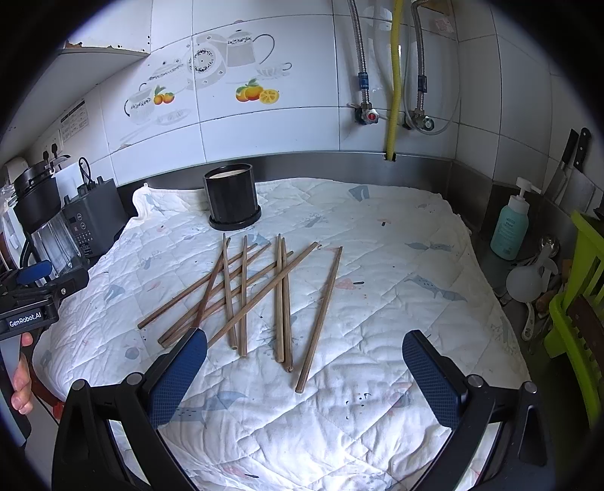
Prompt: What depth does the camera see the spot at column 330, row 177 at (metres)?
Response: 0.519 meters

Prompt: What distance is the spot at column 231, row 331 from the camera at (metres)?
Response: 0.251 meters

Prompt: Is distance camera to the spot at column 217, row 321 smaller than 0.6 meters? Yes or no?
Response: yes

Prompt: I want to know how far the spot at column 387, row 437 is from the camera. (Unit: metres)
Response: 0.145 meters

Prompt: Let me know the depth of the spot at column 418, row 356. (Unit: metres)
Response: 0.085 meters

